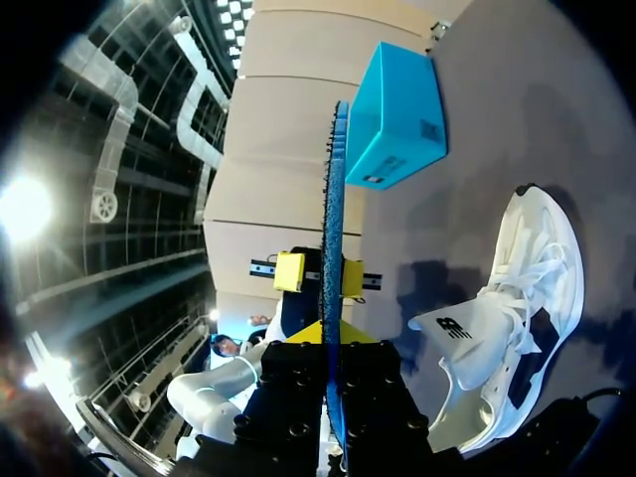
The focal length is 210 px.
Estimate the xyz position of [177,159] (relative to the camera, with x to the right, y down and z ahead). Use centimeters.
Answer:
(-420.2, -230.8, 419.5)

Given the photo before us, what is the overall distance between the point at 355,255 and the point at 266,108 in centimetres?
154.7

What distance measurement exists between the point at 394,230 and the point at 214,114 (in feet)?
21.840

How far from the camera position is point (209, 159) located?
195.95 inches

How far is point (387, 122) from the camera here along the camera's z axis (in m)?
0.312

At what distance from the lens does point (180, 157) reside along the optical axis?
4275 mm

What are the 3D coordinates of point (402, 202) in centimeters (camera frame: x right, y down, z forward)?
(18.9, -11.2, 52.8)

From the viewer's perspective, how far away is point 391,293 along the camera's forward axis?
1.803 ft

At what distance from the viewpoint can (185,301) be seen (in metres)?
4.929

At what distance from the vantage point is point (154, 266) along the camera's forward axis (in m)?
3.964

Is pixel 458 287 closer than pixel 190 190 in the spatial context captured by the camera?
Yes

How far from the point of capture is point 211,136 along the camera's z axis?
479.9 cm

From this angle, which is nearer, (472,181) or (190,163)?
(472,181)

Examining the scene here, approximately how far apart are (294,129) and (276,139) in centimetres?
18.3

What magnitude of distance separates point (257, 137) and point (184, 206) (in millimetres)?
4784

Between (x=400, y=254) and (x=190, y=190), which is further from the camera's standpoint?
(x=190, y=190)

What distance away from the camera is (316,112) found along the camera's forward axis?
1.607 meters
